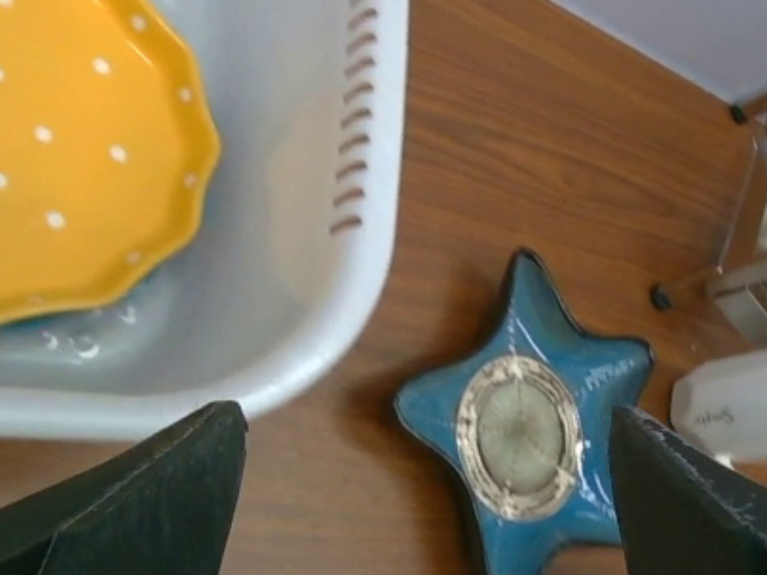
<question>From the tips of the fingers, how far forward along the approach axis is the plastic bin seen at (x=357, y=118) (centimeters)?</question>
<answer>17 cm</answer>
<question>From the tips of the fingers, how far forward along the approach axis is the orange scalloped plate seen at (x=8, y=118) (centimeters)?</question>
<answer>19 cm</answer>
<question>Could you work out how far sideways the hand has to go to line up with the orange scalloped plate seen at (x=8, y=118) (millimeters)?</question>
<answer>left: 192 mm</answer>
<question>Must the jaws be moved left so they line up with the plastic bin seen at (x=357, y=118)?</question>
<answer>yes</answer>
